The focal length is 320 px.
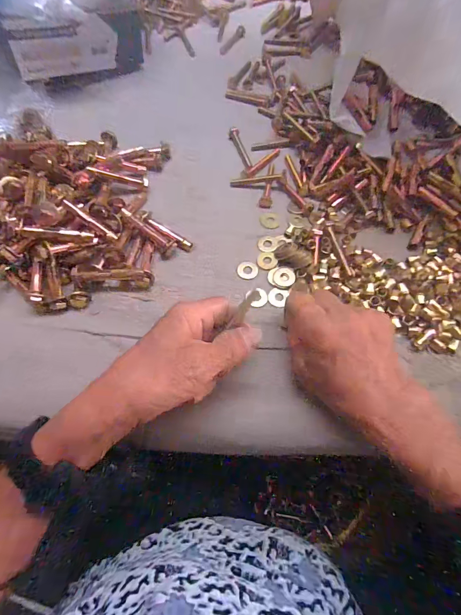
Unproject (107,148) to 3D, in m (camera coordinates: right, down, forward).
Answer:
(-0.147, -0.190, 0.382)

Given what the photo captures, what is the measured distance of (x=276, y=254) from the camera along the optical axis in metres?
0.326

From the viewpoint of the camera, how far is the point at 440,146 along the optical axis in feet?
1.166

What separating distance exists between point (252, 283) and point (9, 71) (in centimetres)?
39.8

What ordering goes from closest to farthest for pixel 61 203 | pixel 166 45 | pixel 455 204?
pixel 61 203 < pixel 455 204 < pixel 166 45

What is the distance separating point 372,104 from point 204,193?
21.6cm

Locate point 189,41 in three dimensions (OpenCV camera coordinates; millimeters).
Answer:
(-62, -402, 484)

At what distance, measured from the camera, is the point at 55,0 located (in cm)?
34.7

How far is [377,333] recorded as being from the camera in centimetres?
23.2

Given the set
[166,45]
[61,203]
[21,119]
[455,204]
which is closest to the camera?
[61,203]

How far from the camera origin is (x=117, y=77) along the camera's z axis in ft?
1.453

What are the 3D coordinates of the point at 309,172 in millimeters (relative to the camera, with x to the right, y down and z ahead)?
(89, -154, 364)

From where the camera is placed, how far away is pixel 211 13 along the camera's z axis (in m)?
0.504

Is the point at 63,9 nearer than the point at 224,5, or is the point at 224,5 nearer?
the point at 63,9

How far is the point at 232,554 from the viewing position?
281 mm

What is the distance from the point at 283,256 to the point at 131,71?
1.179 feet

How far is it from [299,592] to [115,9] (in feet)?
2.085

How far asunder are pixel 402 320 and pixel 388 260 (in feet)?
0.208

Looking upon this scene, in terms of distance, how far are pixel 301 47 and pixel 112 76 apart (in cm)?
27.4

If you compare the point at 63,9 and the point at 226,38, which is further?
the point at 226,38

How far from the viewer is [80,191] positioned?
0.316 metres

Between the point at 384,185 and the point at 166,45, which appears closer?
the point at 384,185

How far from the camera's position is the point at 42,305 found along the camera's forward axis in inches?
11.06
